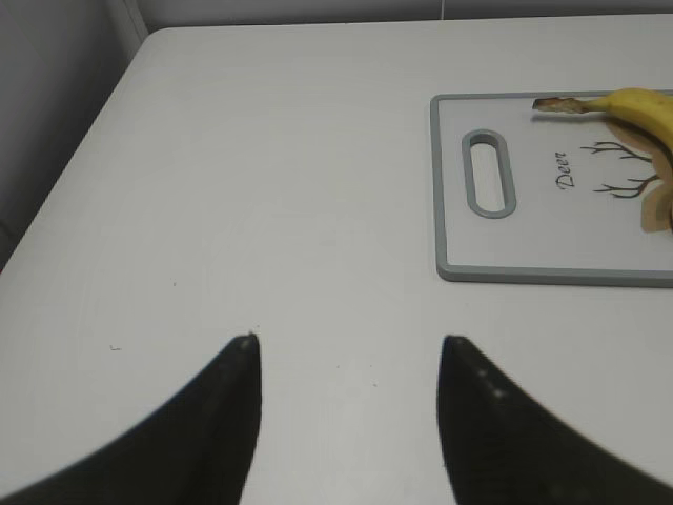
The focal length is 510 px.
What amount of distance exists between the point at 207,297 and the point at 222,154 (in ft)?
0.558

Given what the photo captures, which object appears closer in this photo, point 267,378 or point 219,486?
point 219,486

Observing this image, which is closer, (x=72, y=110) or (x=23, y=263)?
(x=23, y=263)

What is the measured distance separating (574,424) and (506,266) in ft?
0.390

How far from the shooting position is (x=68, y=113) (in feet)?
1.990

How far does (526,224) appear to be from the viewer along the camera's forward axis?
1.375 feet

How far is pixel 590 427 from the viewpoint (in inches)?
12.66

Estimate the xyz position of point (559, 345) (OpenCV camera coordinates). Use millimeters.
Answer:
(152, 75, 357)

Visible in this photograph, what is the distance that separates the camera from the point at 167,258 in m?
0.437

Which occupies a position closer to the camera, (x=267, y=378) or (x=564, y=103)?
(x=267, y=378)

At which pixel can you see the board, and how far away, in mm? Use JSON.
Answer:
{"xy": [527, 273], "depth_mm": 388}

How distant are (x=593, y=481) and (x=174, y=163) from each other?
501 millimetres

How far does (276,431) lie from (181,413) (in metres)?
0.271

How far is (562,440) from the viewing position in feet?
0.249

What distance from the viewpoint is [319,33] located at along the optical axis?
2.121ft

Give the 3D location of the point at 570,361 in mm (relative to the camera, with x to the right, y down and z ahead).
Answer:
(155, 84, 349)

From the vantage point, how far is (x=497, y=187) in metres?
0.452

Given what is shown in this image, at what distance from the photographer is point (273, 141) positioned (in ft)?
1.715
